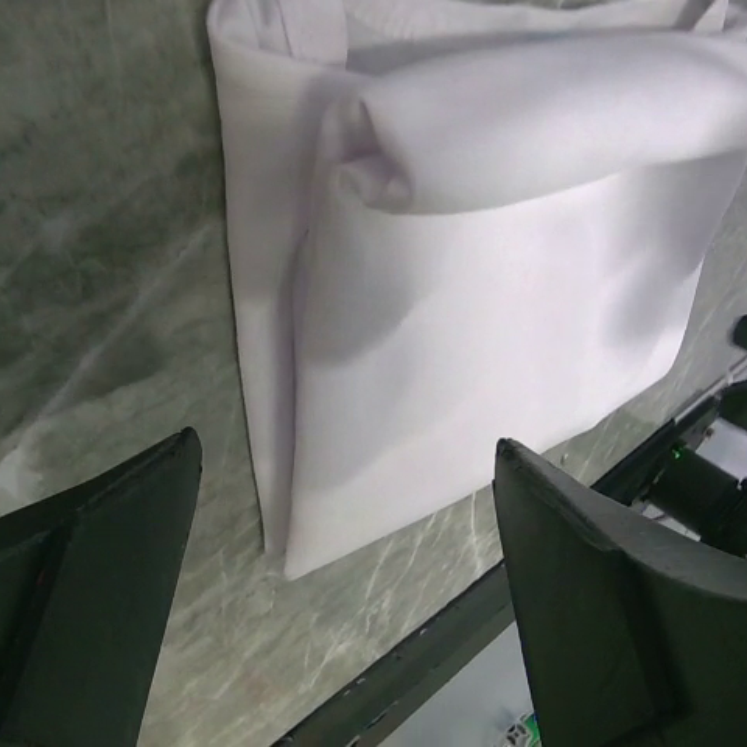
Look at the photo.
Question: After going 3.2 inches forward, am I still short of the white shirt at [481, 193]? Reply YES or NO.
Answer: NO

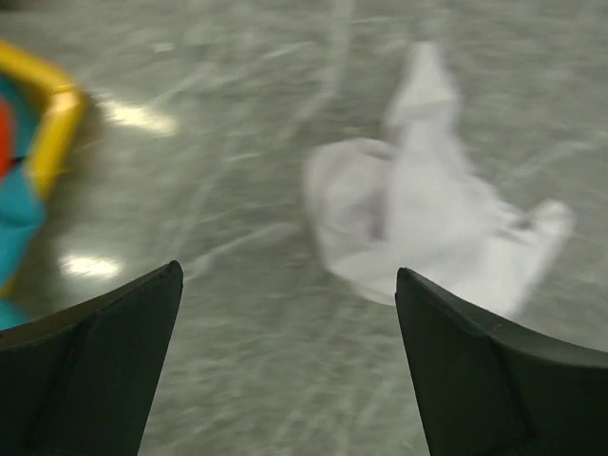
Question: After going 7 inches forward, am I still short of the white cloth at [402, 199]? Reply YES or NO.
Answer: NO

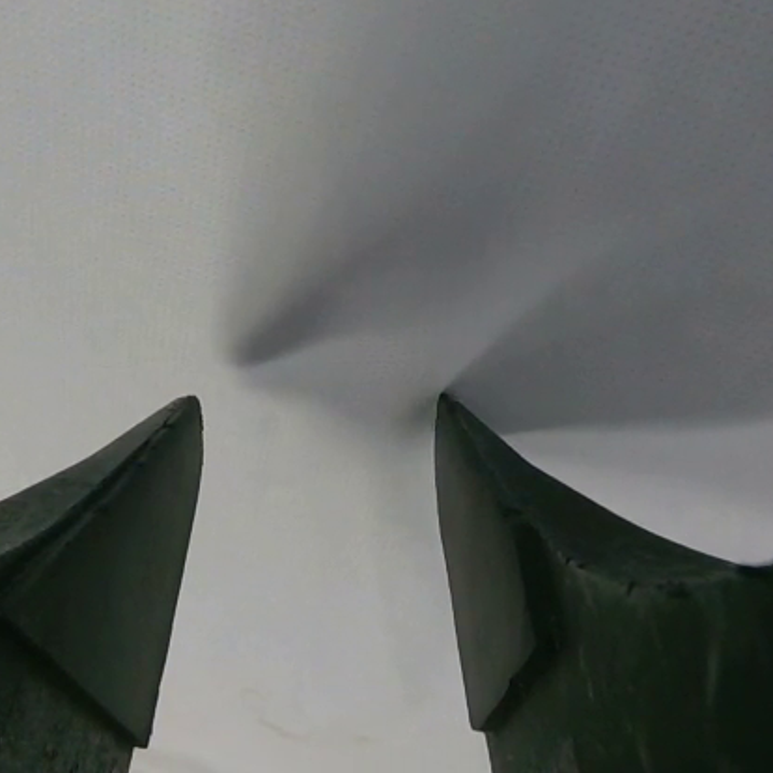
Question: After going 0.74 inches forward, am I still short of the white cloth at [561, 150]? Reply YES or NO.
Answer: NO

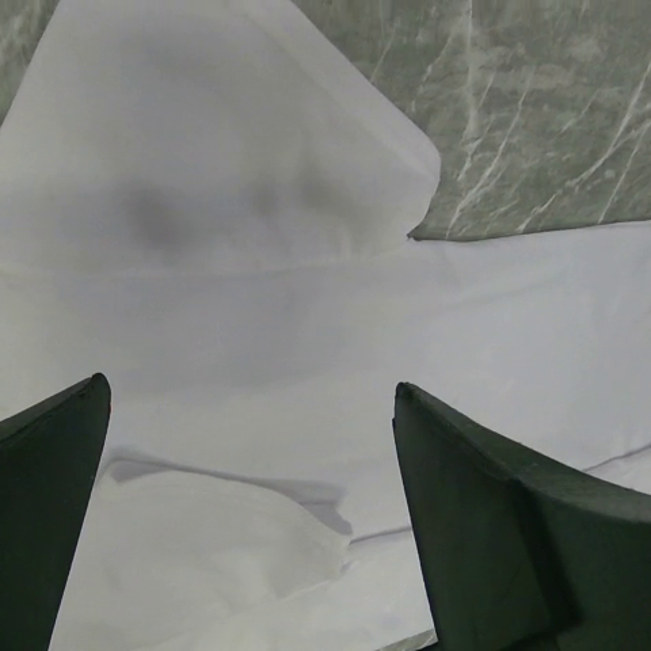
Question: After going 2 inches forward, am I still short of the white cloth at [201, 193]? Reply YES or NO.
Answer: YES

